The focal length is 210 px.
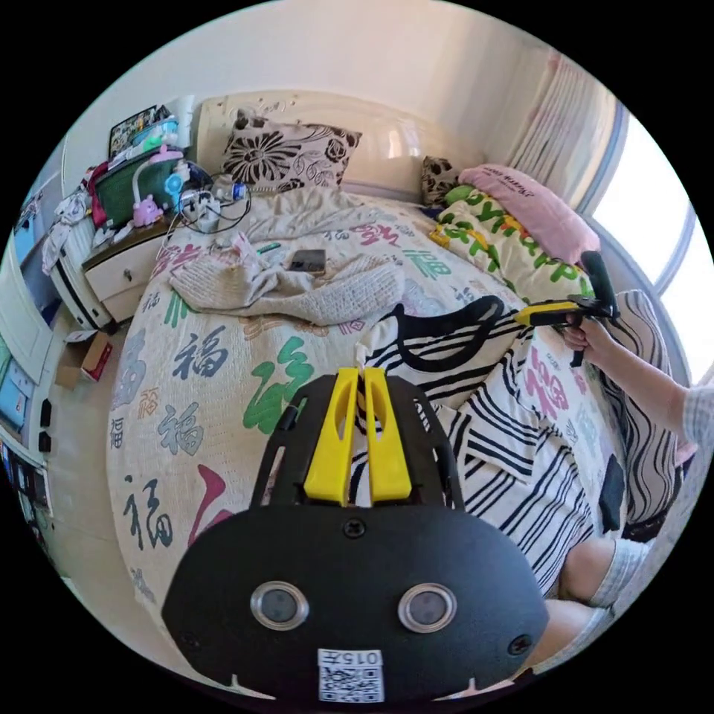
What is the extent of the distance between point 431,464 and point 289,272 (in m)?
0.404

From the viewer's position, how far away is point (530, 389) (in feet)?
1.315

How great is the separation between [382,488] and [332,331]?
34.3cm

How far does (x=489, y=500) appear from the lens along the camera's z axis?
0.815 feet

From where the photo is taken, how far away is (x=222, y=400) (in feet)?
0.888

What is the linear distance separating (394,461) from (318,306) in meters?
0.323

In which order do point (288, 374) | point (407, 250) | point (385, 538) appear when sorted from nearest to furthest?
1. point (385, 538)
2. point (288, 374)
3. point (407, 250)

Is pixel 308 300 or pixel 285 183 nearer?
pixel 308 300

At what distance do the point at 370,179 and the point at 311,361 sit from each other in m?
1.301

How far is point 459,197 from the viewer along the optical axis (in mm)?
813

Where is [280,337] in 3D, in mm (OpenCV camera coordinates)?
(-135, -44, 336)

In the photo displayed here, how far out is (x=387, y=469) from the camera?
6.7 cm

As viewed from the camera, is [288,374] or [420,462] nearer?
[420,462]

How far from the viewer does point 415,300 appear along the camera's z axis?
48.9cm

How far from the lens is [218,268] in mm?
379

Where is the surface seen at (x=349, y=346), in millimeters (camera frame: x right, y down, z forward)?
(-19, -30, 373)

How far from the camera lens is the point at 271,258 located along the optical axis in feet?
1.567

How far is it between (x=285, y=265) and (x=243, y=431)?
0.404m

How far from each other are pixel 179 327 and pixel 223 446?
26.8 centimetres

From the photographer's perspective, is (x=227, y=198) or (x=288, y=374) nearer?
(x=288, y=374)

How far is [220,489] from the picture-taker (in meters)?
0.207

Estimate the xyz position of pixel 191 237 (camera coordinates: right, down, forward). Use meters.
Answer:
(-0.557, -0.417, 0.475)

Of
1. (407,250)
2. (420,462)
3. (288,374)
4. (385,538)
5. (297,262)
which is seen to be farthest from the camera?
(407,250)
